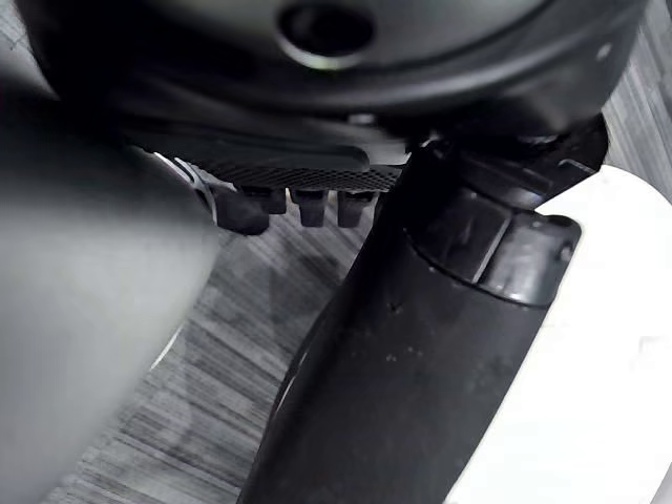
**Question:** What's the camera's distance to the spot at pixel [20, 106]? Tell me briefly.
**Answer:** 2.9 in from the camera.

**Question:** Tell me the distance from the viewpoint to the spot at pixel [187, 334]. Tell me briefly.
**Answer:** Roughly 24.1 in.

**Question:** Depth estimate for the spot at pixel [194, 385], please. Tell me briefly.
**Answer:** Looks like 25.1 in.

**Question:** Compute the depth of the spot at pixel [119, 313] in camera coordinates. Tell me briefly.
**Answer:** Depth: 3.5 in.

